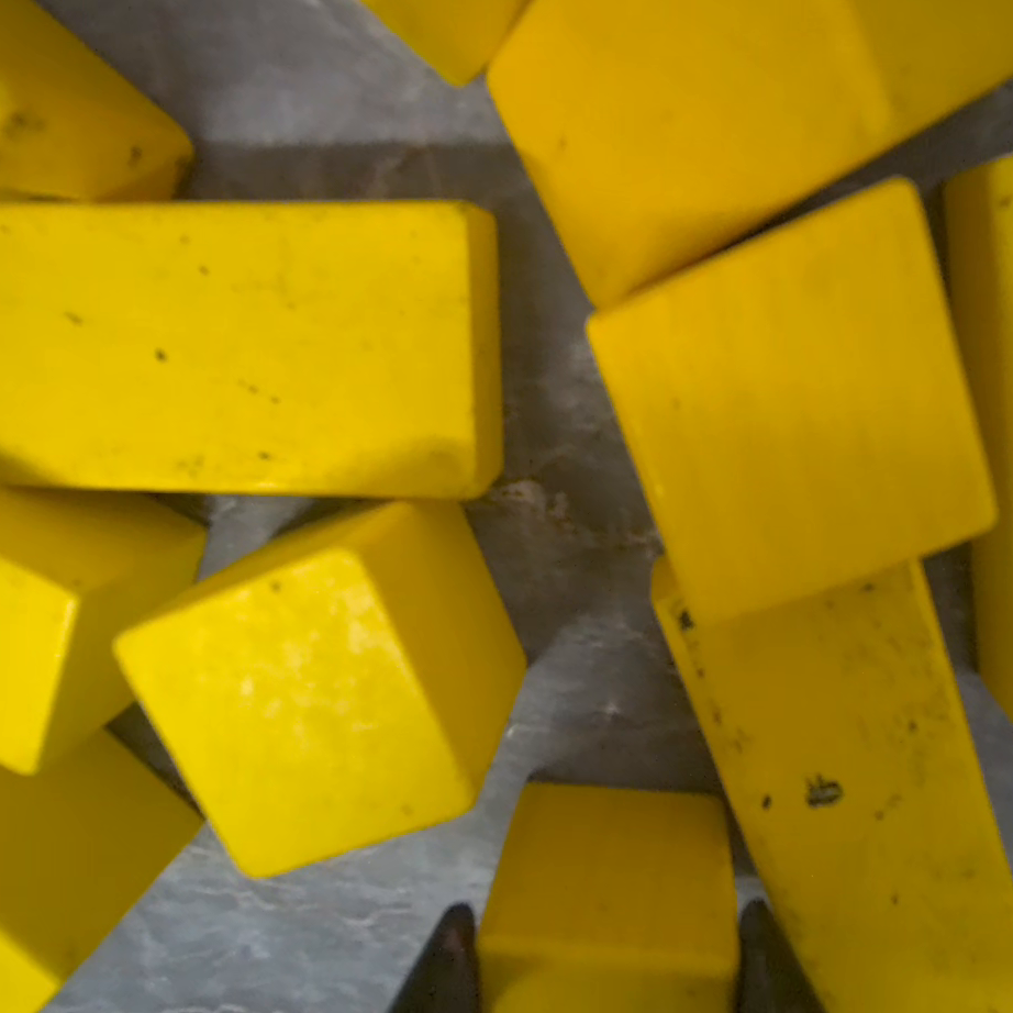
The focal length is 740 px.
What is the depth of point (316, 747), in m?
0.077
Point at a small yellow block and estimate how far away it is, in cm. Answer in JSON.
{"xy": [608, 928], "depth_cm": 8.4}
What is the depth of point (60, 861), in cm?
9.8
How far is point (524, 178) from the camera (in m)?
0.089
